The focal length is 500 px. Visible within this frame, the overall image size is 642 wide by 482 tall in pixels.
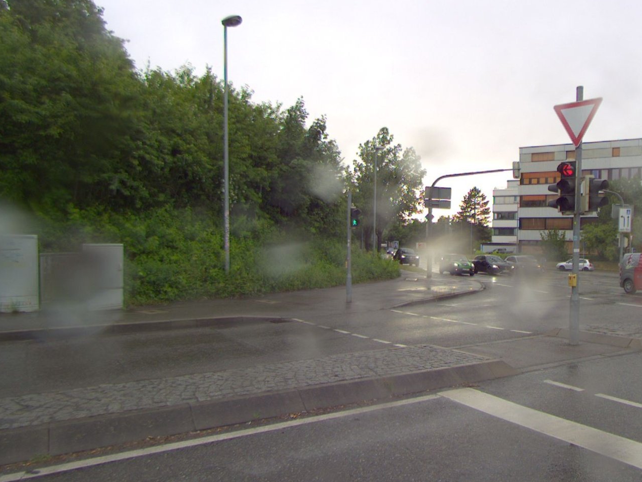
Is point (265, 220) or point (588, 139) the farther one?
point (265, 220)

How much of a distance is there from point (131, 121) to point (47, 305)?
6334mm

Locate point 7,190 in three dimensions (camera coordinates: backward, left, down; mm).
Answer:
(-14160, 8009, -1241)

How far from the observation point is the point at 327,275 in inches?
790

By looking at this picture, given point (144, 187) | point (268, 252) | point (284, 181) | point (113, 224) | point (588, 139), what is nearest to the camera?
point (588, 139)

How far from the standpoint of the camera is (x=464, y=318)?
11.2 m

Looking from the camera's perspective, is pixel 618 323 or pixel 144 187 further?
pixel 144 187

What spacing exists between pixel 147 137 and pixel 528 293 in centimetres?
1395

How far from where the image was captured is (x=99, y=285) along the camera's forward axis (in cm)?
1205

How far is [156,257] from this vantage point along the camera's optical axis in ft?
48.6

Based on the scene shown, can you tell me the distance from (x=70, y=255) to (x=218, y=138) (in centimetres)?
892

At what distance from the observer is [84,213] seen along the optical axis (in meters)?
15.0

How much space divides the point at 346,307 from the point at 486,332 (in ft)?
16.0

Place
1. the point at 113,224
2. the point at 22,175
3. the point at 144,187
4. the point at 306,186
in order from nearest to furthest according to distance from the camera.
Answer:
1. the point at 22,175
2. the point at 113,224
3. the point at 144,187
4. the point at 306,186

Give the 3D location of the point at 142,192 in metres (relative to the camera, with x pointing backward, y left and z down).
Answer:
(-15.57, 5.17, -1.37)

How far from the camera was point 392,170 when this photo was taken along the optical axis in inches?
1832

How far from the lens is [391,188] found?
47.6 meters

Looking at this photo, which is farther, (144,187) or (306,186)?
(306,186)

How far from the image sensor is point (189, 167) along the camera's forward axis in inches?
730

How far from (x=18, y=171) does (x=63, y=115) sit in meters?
1.91

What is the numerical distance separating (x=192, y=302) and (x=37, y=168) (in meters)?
6.35

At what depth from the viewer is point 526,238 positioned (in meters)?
69.8

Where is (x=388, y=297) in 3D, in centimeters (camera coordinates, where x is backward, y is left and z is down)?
(-1508, -207, 166)
